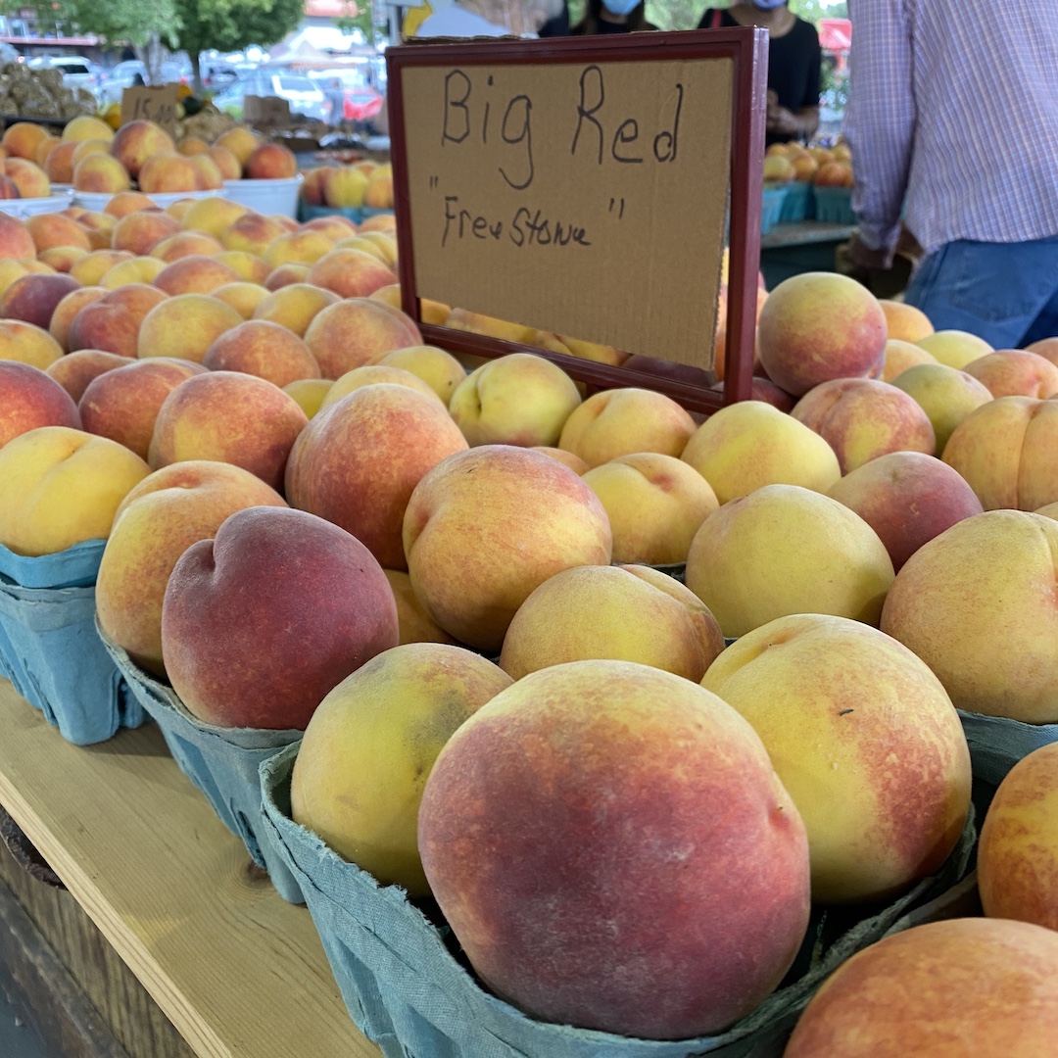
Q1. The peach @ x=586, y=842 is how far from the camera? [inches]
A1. approximately 12.8 in

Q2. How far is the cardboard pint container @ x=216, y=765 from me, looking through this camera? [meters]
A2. approximately 0.421 m

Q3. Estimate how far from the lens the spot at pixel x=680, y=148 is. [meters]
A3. approximately 0.524 m

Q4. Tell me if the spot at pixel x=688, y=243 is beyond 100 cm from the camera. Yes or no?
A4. no

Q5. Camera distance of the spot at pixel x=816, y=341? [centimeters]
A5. approximately 57.8 cm

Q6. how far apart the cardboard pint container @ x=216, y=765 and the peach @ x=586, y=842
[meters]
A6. approximately 0.140 m

